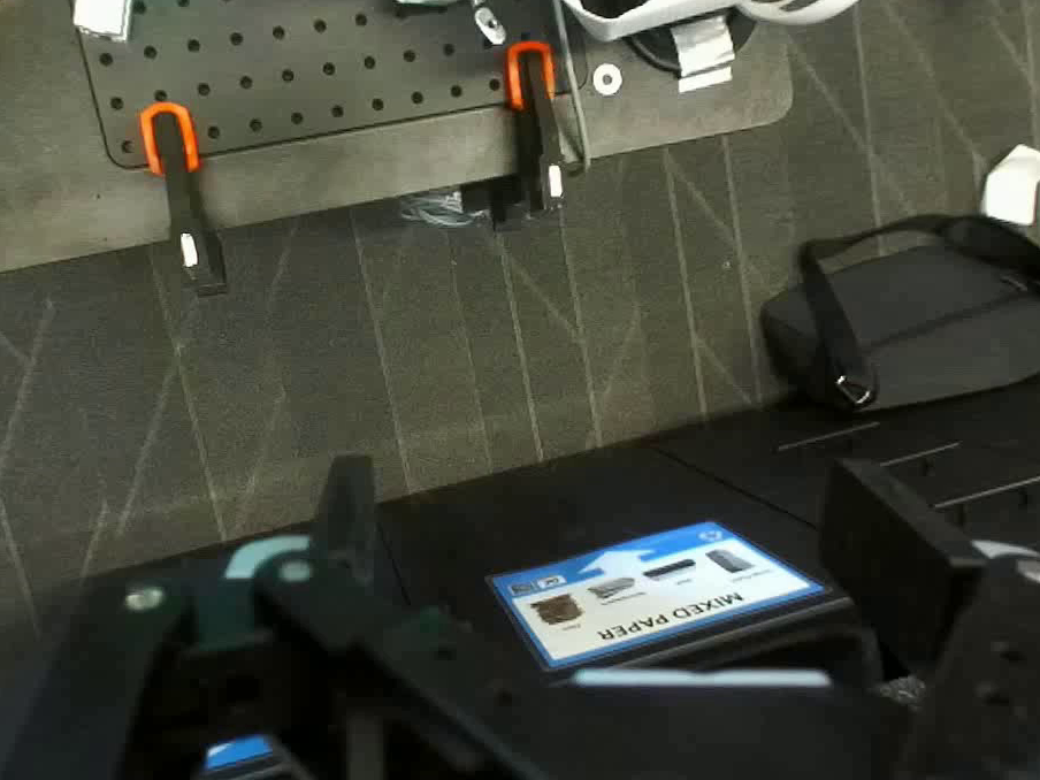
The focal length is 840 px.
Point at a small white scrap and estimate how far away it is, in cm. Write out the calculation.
Pixel: (1023, 185)
Edges: (989, 168), (1038, 193)
Size in pixels = √((1038 - 989)² + (193 - 168)²) = 55 px
True size ≈ 10.2 cm
Distance = focal length · true size / size in pixels = 840 · 10.2 / 55 = 155.8 cm
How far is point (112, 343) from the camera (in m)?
1.266
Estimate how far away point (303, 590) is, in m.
0.110
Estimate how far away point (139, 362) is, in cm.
127.7
